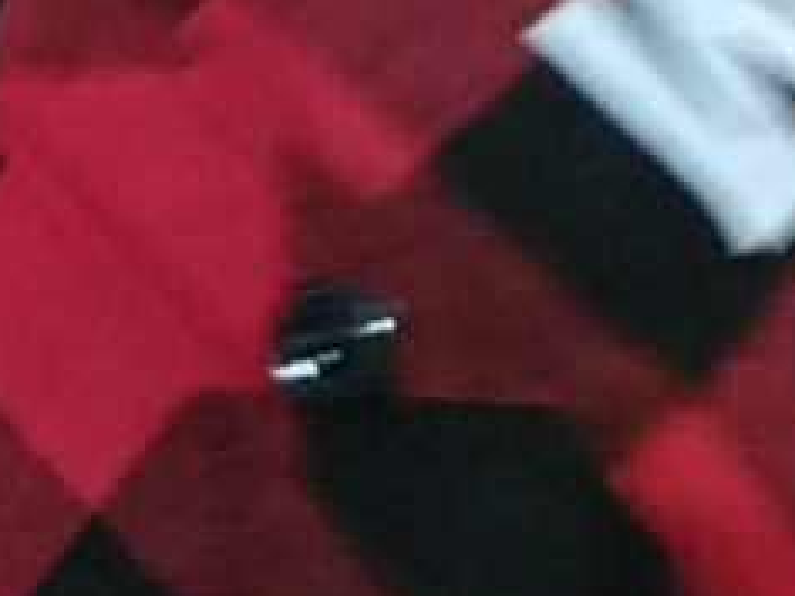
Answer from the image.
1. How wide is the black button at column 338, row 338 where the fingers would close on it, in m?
Approximately 0.012 m.
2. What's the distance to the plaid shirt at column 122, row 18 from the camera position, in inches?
Its depth is about 5.0 in.
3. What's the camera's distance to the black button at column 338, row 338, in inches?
Approximately 4.4 in.
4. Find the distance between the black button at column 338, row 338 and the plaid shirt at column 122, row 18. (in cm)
Estimated: 5.1 cm.
